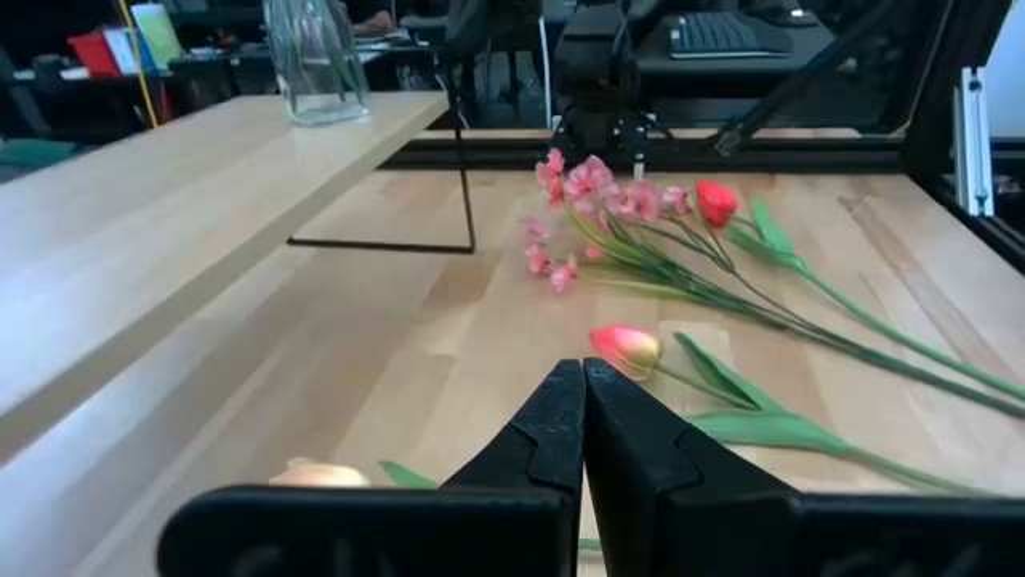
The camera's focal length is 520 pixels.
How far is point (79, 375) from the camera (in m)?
0.148
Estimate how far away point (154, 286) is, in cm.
18.2
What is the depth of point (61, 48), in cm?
203.7
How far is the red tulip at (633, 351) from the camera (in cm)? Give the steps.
Real span ≈ 4.2 cm
Edge pixels: (600, 327), (655, 367)
Apparent span = √((655 - 600)² + (367 - 327)²) = 68 px
Distance from the camera = focal length · real span / apparent span = 520 · 4.2 / 68 = 32.1 cm
